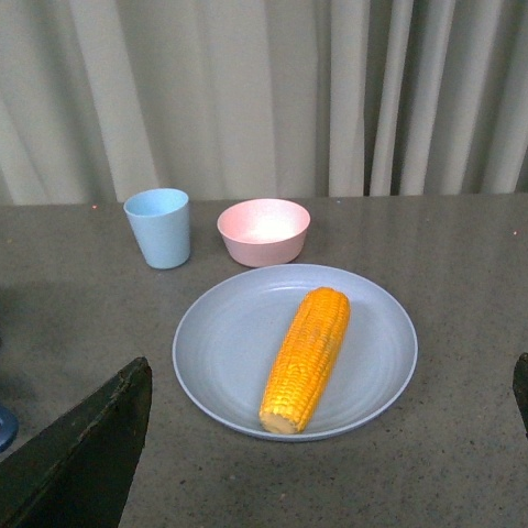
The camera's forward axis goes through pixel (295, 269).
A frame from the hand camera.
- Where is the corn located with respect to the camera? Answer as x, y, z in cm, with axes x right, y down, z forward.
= (0.9, 7.3, 35.3)
